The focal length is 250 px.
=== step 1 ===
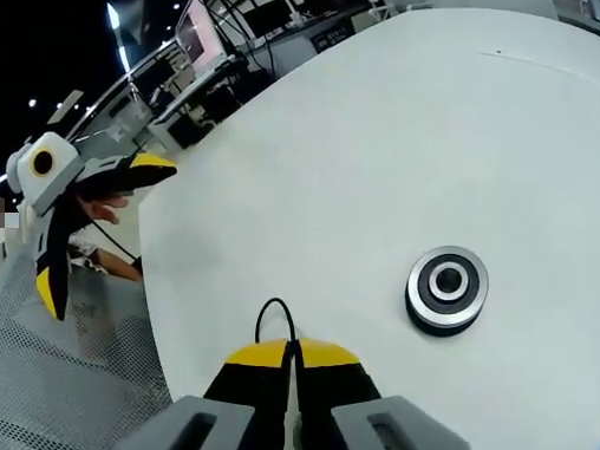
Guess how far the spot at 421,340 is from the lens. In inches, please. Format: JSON {"result_in": 4}
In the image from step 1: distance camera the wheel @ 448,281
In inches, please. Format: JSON {"result_in": 4}
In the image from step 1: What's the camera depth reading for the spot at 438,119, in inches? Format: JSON {"result_in": 8}
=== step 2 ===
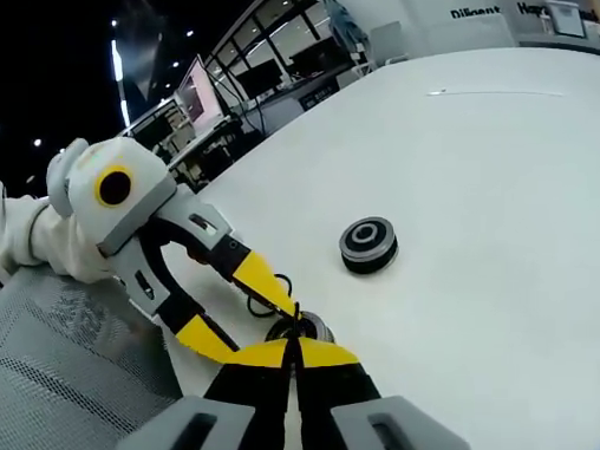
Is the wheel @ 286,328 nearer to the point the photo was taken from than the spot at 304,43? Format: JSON {"result": true}
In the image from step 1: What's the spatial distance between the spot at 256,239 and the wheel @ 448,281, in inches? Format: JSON {"result_in": 6}
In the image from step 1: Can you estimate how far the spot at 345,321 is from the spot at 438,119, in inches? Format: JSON {"result_in": 8}
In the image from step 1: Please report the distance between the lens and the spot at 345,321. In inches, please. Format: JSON {"result_in": 5}
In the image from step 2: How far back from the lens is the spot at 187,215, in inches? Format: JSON {"result_in": 6}
